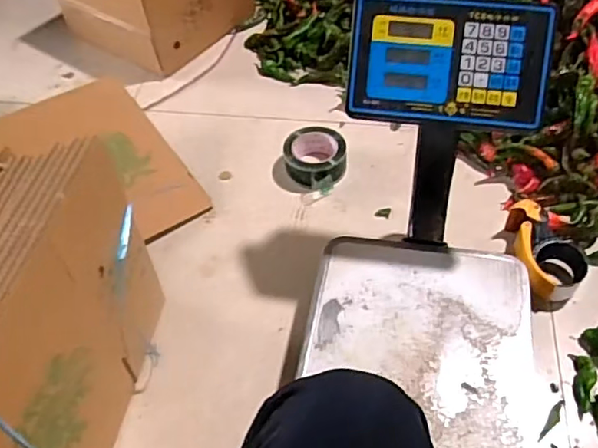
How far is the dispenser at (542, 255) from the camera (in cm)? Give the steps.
Opposite edges: (517, 200), (561, 308)
Actual span: about 19.5 cm
Span in pixels = sqrt((561 - 517)^2 + (308 - 200)^2) = 117 px
Focal length: about 570 px
Distance = focal length * actual span / span in pixels = 570 * 19.5 / 117 = 95.0 cm
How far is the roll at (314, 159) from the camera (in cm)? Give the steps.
Opposite edges: (314, 125), (314, 192)
Actual span: about 12.4 cm
Span in pixels = 192 - 125 = 67 px
Distance = focal length * actual span / span in pixels = 570 * 12.4 / 67 = 105.5 cm
